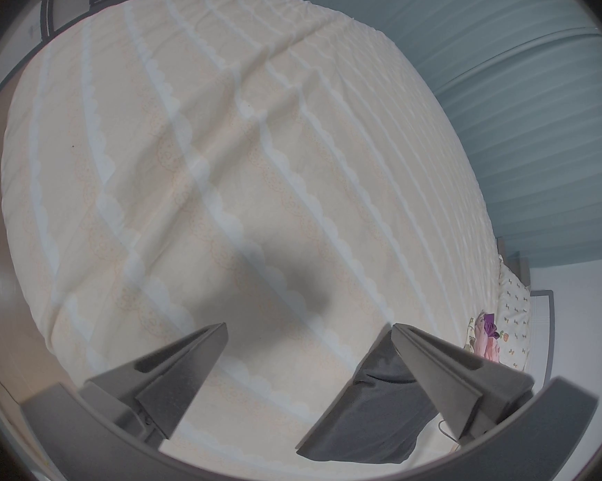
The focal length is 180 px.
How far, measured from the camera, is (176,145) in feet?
0.392

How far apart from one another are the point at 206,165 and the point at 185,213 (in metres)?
0.044

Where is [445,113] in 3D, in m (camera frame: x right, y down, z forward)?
(0.759, -0.680, 0.659)

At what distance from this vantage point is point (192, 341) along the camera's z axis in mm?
66

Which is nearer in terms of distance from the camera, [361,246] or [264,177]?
[264,177]

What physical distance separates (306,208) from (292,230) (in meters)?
0.028

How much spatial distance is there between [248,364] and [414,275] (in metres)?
0.259

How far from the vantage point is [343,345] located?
174 mm

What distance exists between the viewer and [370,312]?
0.197m

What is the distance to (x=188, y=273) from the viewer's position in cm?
12.0

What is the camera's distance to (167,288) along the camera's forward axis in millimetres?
111

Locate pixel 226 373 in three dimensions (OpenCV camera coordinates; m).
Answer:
(-0.061, 0.108, 0.119)

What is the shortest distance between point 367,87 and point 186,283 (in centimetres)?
43.7

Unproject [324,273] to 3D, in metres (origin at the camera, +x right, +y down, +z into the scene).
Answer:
(0.023, 0.032, 0.175)

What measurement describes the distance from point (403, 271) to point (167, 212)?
0.284m

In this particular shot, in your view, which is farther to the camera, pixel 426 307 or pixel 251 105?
pixel 426 307

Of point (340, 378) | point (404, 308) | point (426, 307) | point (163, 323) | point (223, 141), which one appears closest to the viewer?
point (163, 323)

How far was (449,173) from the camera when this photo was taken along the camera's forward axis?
0.430 m

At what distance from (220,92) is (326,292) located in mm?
231

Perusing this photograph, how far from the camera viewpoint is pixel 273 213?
0.523ft

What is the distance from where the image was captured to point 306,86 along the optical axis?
0.201m

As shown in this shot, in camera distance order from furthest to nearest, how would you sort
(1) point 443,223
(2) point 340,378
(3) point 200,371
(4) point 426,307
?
(1) point 443,223, (4) point 426,307, (2) point 340,378, (3) point 200,371

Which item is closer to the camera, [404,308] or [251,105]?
[251,105]
